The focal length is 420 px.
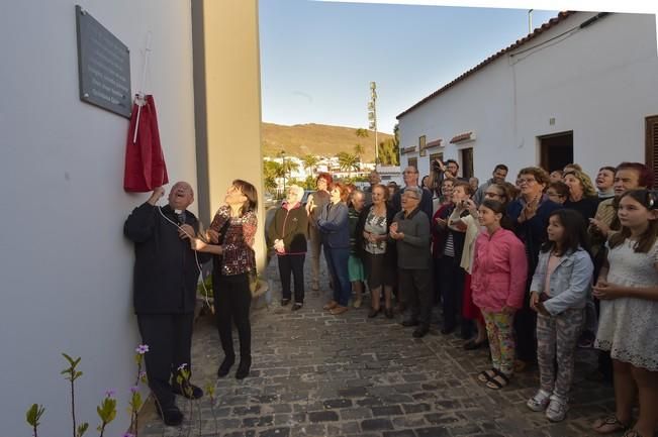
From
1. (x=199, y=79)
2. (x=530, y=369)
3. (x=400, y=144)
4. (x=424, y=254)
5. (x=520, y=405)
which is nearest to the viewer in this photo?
(x=520, y=405)

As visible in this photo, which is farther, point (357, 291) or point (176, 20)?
point (357, 291)

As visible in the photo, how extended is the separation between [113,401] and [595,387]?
3.84 m

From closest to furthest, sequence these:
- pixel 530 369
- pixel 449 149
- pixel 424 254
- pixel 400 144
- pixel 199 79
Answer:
pixel 530 369 < pixel 424 254 < pixel 199 79 < pixel 449 149 < pixel 400 144

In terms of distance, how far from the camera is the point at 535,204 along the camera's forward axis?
405 centimetres

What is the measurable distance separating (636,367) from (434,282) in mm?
3060

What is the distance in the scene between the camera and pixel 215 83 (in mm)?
6188

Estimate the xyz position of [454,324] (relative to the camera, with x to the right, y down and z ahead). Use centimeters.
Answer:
(151, 128, 513)

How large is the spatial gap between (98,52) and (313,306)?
4479 millimetres

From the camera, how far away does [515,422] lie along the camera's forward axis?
10.4ft

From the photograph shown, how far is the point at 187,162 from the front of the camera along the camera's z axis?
5.44 metres

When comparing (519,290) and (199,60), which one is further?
(199,60)

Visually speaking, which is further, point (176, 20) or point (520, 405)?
point (176, 20)

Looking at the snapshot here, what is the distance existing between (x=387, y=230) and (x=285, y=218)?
1.49 meters

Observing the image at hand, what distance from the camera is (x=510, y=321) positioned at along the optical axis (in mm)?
3693

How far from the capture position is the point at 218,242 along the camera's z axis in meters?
3.95

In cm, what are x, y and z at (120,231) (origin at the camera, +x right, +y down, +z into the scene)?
(-150, 9, 307)

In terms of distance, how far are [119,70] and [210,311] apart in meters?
3.27

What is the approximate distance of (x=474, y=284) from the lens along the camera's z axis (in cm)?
386

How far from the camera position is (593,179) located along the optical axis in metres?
7.80

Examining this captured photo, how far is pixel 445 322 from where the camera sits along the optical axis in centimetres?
510

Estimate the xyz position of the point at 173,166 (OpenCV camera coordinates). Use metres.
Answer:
(-1.72, -0.58, 4.68)

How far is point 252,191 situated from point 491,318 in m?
2.49
